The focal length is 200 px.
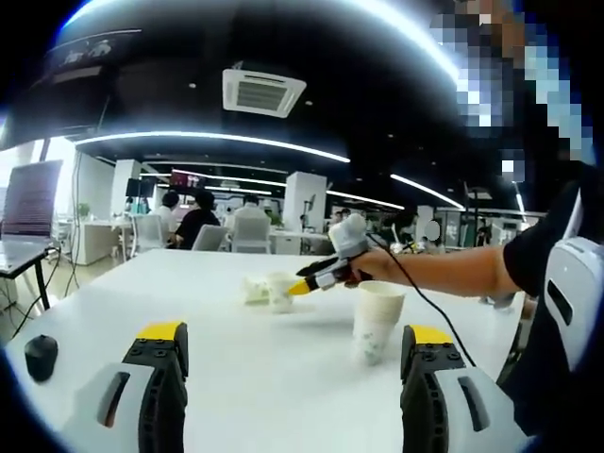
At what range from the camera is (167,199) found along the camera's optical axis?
2.106 m

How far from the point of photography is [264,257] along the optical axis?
109.9cm

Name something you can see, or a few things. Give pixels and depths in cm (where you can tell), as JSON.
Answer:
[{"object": "black computer mouse", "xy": [41, 357]}, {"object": "upright white paper cup", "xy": [377, 321], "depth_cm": 23.9}, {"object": "white table", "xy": [217, 378], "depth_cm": 19.6}]

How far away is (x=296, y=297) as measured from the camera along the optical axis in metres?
0.544

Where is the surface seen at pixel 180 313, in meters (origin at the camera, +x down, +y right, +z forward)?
(0.165, -0.251, 0.347)

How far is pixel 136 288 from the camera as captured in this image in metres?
0.401

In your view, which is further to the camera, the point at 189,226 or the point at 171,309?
the point at 189,226

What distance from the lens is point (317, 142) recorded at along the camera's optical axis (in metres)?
3.692

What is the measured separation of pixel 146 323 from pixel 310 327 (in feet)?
1.087

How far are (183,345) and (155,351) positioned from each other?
0.081 feet

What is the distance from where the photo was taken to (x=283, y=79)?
1.717m

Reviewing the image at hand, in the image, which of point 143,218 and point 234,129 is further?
point 234,129

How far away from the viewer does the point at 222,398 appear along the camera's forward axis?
0.163 m

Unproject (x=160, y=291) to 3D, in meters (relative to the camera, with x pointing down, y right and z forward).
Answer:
(0.149, -0.375, 0.433)

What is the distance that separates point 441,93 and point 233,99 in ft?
8.841

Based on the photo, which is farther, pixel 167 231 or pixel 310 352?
pixel 167 231

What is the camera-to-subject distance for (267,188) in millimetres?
5321

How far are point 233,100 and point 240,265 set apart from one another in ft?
8.077
